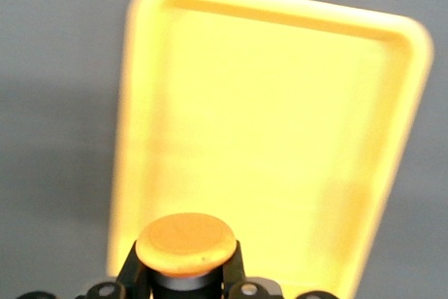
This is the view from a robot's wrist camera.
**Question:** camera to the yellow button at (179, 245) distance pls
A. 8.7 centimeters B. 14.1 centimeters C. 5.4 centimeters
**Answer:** B

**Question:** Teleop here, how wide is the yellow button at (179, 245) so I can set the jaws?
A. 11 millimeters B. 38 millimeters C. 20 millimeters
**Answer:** B

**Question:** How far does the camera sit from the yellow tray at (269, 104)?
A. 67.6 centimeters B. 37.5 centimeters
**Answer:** B

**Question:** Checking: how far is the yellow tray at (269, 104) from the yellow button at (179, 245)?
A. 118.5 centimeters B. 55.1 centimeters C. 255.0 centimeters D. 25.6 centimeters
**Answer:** D

